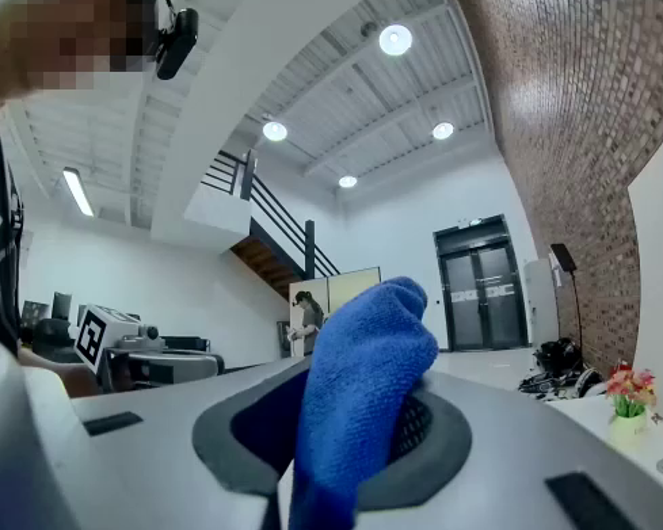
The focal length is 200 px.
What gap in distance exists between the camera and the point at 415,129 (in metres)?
4.794

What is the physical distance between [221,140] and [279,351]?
454.2cm

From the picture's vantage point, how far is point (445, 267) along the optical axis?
498.5 cm

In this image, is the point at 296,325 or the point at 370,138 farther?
the point at 370,138

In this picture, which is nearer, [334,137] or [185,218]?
[185,218]

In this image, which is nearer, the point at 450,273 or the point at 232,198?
the point at 232,198

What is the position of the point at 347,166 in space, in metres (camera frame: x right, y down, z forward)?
(0.531, -3.291, 6.332)

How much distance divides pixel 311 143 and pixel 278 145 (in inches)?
38.04

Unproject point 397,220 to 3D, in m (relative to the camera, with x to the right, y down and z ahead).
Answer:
(2.006, -1.351, 5.890)

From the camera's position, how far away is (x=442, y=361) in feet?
12.828

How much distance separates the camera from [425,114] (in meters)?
4.265

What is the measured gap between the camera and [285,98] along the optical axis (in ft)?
12.971

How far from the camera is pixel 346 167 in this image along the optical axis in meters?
6.399

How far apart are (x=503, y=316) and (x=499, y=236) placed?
1.939 meters

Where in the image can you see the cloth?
(362, 405)

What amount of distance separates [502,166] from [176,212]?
695.4 cm

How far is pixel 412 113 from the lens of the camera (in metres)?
4.088

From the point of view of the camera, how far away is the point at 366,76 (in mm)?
3445
